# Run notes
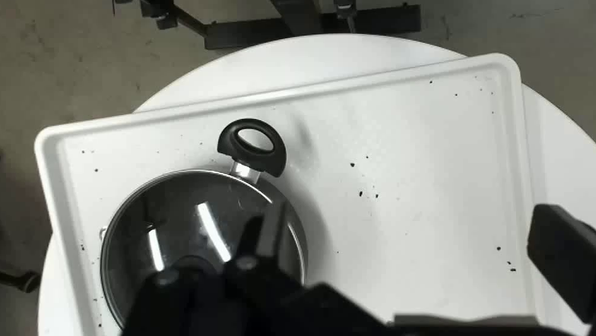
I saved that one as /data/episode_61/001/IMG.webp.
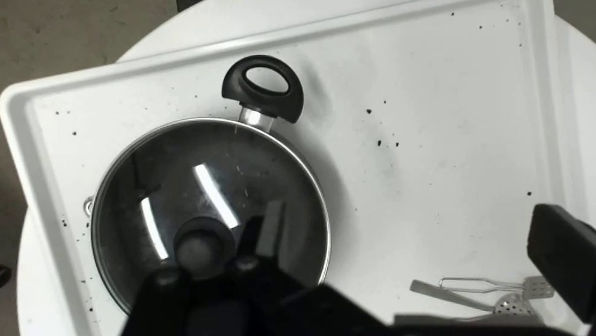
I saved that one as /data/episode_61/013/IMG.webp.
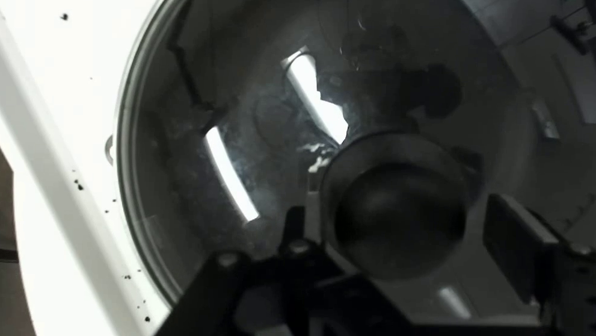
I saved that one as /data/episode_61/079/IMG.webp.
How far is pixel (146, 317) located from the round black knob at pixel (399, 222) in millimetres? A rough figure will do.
298 millimetres
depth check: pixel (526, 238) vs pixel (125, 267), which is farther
Pixel (125, 267)
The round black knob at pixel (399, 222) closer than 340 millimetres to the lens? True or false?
True
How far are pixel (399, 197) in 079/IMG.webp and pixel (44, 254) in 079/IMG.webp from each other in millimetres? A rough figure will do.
327 millimetres
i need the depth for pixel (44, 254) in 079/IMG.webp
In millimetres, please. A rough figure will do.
367 millimetres
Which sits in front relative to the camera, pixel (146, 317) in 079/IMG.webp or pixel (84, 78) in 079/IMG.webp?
Pixel (84, 78) in 079/IMG.webp
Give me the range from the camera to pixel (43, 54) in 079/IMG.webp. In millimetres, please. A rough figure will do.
318 millimetres
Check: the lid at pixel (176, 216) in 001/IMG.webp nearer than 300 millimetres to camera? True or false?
False
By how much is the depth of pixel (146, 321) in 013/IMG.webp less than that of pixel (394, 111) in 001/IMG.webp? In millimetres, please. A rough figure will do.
482 millimetres
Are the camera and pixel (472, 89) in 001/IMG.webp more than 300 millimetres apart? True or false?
True
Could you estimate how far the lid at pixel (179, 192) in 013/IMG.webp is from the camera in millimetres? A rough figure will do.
546 millimetres
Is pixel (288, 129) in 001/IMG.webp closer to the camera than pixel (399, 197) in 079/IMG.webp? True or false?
False
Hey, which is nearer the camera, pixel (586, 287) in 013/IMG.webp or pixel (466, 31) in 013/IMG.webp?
Pixel (586, 287) in 013/IMG.webp
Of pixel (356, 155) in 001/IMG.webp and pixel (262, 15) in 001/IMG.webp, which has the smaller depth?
Pixel (356, 155) in 001/IMG.webp
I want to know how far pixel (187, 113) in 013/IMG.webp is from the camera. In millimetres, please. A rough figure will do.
548 millimetres
